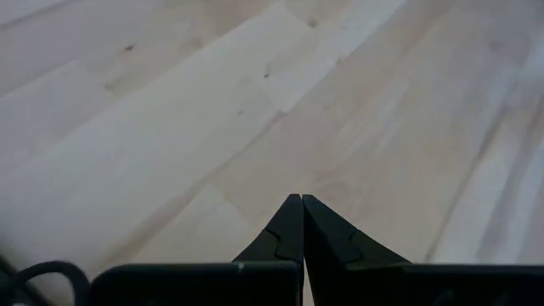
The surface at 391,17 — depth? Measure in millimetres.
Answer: Around 342 millimetres
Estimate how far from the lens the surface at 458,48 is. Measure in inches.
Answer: Around 14.5 inches
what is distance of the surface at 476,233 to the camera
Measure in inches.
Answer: Around 11.3 inches
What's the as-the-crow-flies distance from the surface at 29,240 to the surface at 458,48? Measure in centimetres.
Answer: Around 49.2 centimetres
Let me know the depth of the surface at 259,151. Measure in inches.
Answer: Around 9.3 inches
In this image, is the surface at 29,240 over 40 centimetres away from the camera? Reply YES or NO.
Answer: NO
